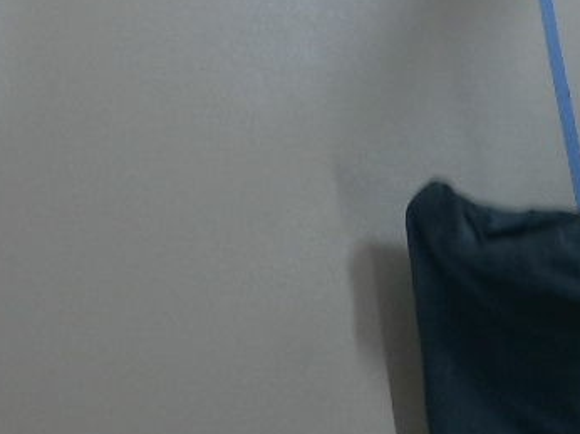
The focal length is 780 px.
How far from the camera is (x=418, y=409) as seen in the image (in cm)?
36.8

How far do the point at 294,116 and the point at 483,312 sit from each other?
136 mm

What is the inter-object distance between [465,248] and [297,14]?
153 mm

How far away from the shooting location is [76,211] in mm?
347

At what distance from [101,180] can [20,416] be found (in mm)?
111

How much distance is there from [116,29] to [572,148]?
26.1cm

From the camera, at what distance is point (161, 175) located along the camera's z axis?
367 millimetres

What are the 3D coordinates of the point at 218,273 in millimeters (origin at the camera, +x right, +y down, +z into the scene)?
(-33, 26, 359)

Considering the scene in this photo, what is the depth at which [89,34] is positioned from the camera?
1.251ft

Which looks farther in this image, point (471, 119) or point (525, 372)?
point (471, 119)

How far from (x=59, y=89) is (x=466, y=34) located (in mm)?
232

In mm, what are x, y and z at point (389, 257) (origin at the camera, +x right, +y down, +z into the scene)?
(50, 20, 392)

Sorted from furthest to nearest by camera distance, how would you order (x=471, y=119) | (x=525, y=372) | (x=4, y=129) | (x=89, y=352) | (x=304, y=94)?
(x=471, y=119) → (x=304, y=94) → (x=525, y=372) → (x=4, y=129) → (x=89, y=352)

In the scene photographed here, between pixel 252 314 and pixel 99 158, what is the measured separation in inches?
3.94

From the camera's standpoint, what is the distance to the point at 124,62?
0.382 metres

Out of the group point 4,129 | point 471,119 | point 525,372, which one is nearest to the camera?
point 4,129

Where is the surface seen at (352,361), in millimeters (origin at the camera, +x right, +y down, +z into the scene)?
(30, 68, 365)

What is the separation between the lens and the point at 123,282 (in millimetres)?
343

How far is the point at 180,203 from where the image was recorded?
365mm

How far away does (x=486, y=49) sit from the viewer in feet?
1.508

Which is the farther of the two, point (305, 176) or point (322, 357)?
point (305, 176)

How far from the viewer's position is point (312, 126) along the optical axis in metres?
0.404
